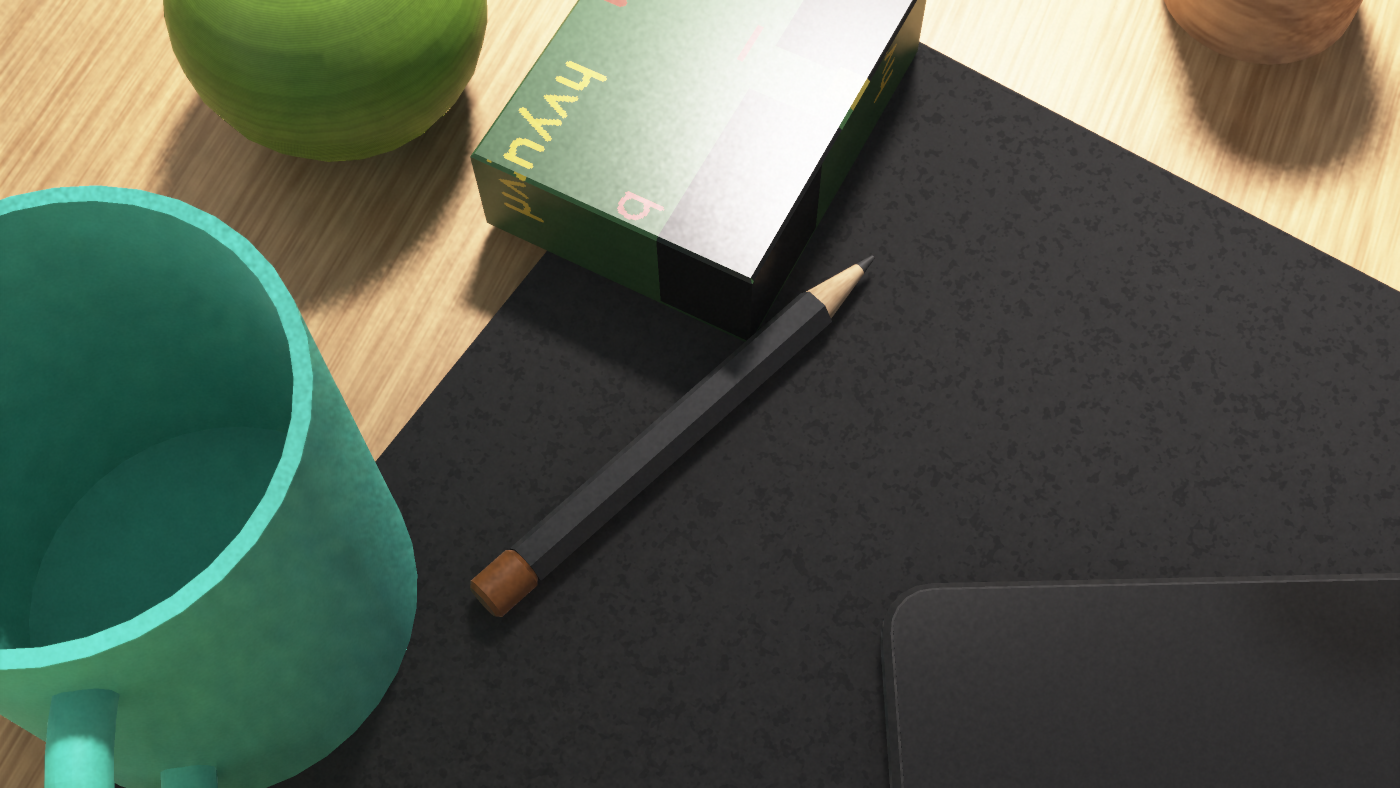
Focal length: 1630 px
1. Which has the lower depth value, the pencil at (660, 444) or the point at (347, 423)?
The point at (347, 423)
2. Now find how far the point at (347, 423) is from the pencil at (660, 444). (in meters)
0.080 metres
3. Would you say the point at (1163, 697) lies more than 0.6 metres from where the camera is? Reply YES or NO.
NO
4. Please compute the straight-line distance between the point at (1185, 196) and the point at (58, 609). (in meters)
0.263 metres
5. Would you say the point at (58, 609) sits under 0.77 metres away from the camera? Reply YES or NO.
YES
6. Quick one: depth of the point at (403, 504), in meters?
0.348 metres
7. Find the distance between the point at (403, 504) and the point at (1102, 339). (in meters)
0.157 metres
